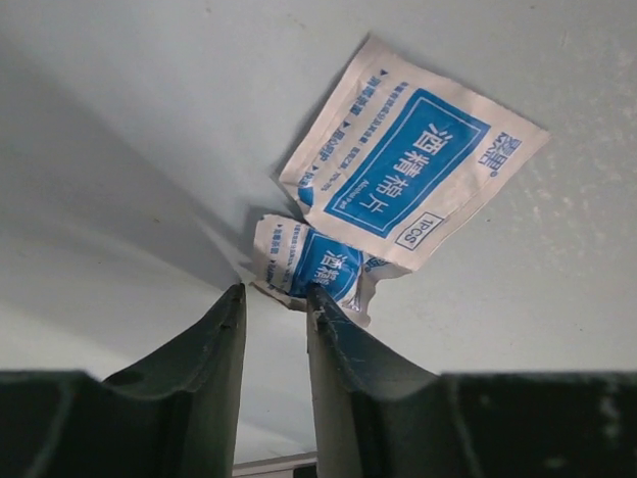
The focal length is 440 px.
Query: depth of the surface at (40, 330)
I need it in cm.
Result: 17.1 cm
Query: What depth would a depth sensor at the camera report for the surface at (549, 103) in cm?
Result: 9.7 cm
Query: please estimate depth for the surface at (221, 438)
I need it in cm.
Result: 8.2 cm
